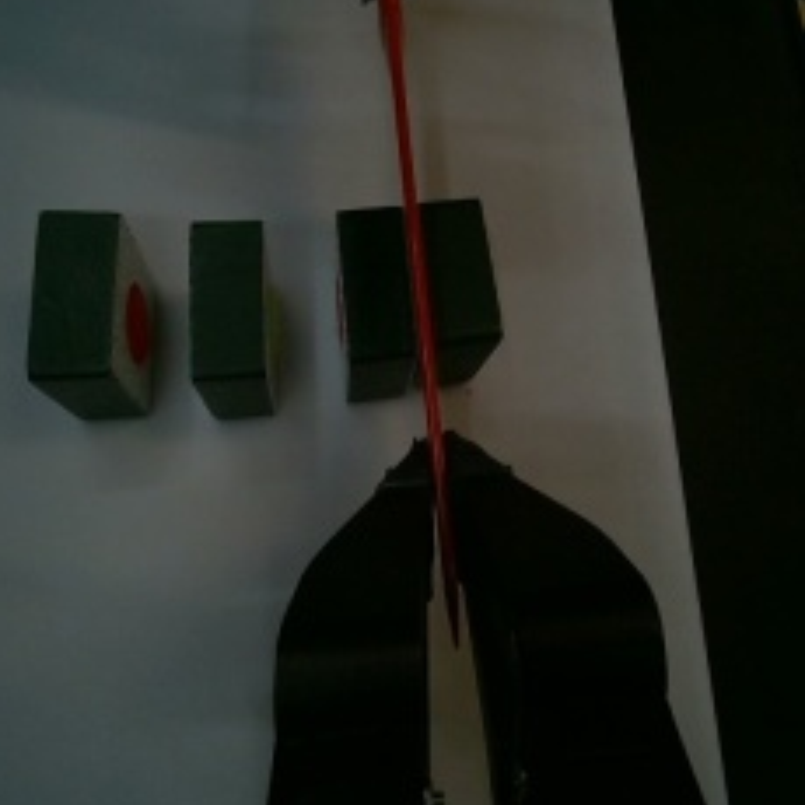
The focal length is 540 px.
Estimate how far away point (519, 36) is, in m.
0.22
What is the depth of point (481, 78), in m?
0.21
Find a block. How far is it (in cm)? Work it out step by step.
Location: (92, 288)
Opposite edges: (33, 315), (152, 315)
Size in pixels = 152 − 33 = 119 px
Physical size ≈ 3.2 cm
Depth = focal length × physical size / size in pixels = 540 × 3.2 / 119 = 14.5 cm
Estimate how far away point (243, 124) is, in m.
0.19
